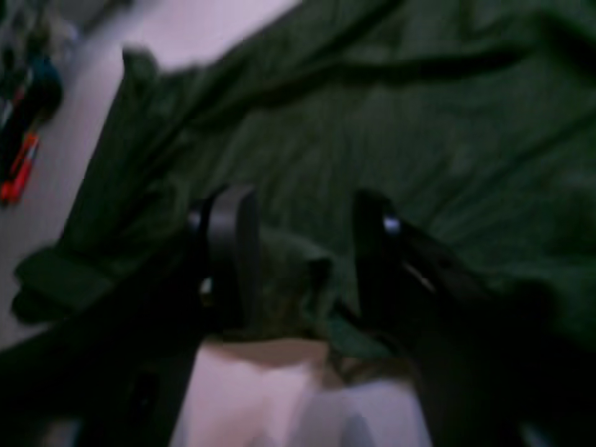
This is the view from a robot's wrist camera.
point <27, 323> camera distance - 44 cm
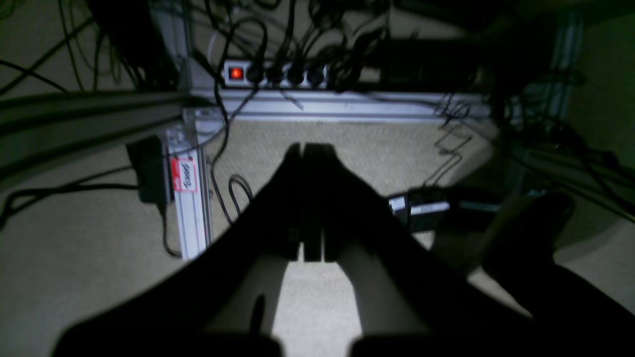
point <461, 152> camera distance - 71 cm
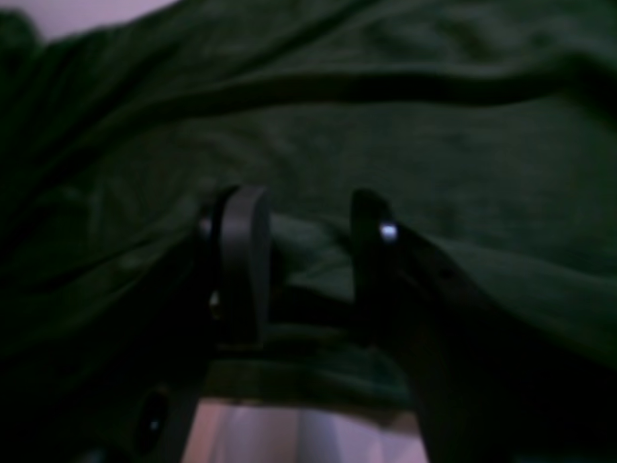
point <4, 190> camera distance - 29 cm
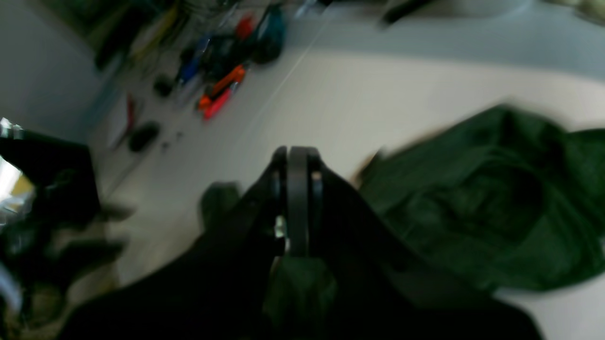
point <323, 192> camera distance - 9 cm
